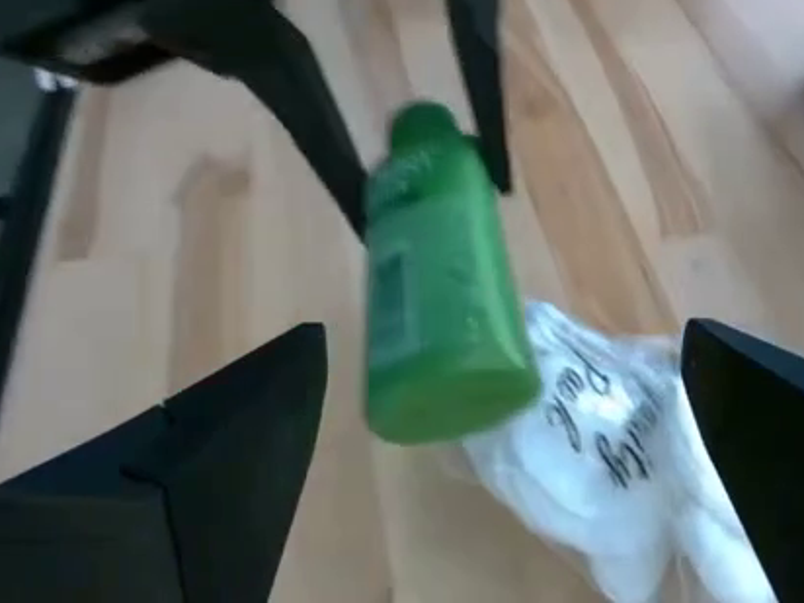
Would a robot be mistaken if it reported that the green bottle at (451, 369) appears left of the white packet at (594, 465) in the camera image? No.
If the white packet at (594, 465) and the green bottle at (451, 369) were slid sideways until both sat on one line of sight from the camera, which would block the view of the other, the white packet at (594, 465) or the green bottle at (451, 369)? The green bottle.
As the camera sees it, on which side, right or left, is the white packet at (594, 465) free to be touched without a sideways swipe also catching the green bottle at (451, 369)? Right.
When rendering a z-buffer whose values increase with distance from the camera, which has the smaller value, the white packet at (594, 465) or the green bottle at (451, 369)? The green bottle.
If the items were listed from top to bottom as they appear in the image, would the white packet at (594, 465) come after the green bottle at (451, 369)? Yes.
